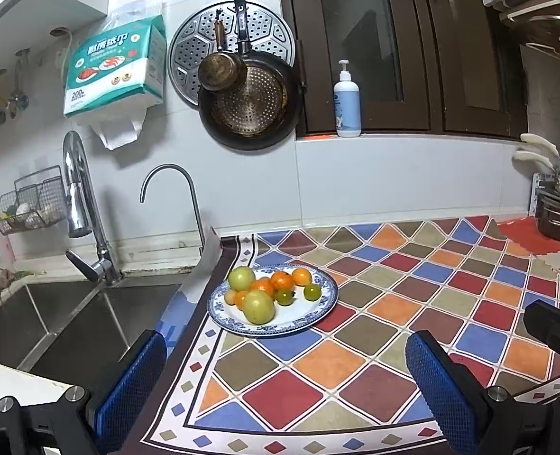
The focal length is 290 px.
Which is further into the scene, the sink at pixel (x=67, y=320) or the surface at (x=146, y=419)?
the sink at pixel (x=67, y=320)
What's the camera's distance to the blue-rimmed plate at pixel (x=324, y=306)? Round it. Don't use digits.
forty-four centimetres
Is the patterned mat at pixel (x=384, y=345) at a shallower depth than the surface at (x=481, y=41)?
yes
If I drew a straight line from the surface at (x=70, y=136) to the blue-rimmed plate at pixel (x=324, y=306), how long would it be? Round it. Don't use digits.
fifty-five centimetres
quick check: the surface at (x=463, y=91) or the surface at (x=515, y=326) closer to cam?
the surface at (x=515, y=326)
